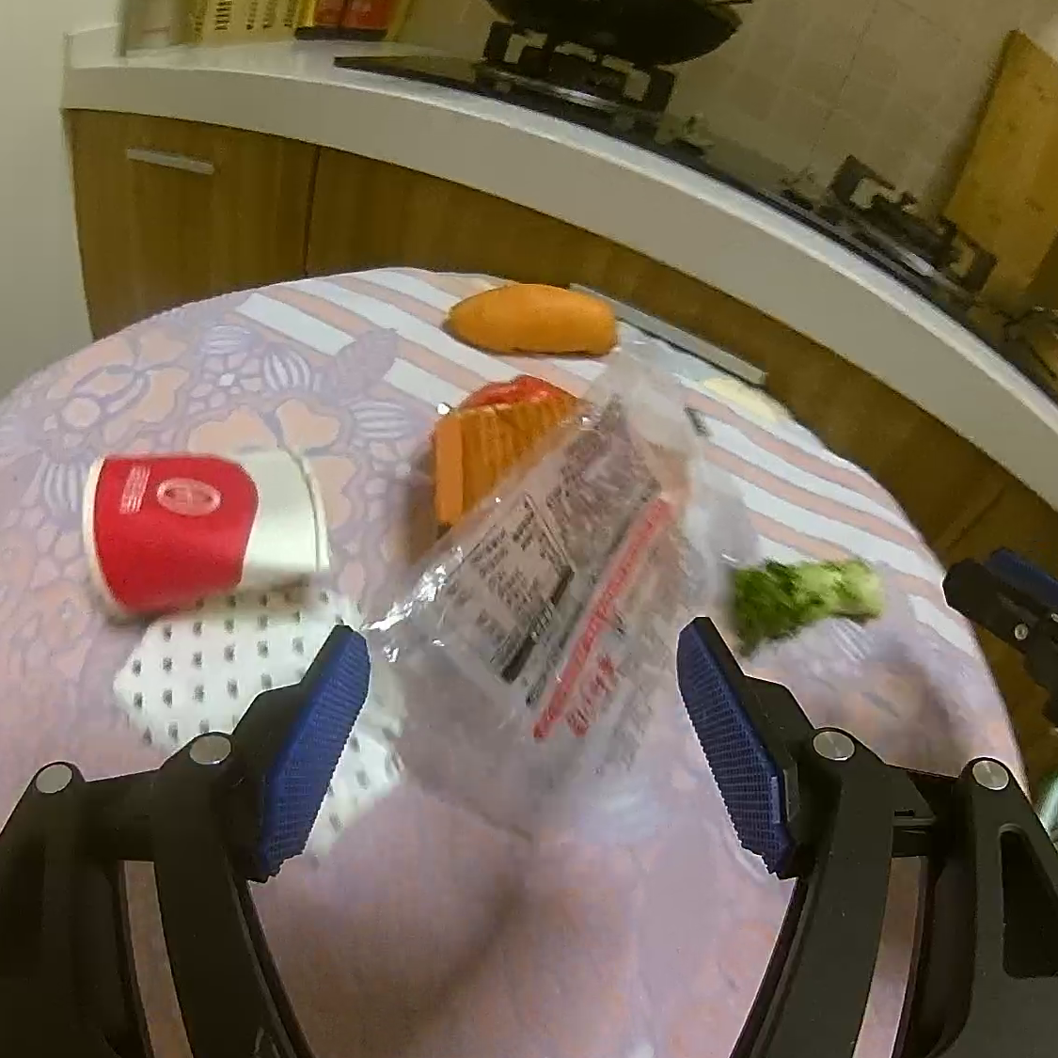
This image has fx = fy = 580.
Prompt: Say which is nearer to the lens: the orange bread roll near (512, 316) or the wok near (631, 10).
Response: the orange bread roll

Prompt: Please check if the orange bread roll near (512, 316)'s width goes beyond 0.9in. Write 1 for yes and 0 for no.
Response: 1

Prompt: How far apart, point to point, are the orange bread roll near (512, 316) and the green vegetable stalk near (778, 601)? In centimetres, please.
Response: 19.1cm

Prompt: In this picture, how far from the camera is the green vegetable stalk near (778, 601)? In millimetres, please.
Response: 215mm

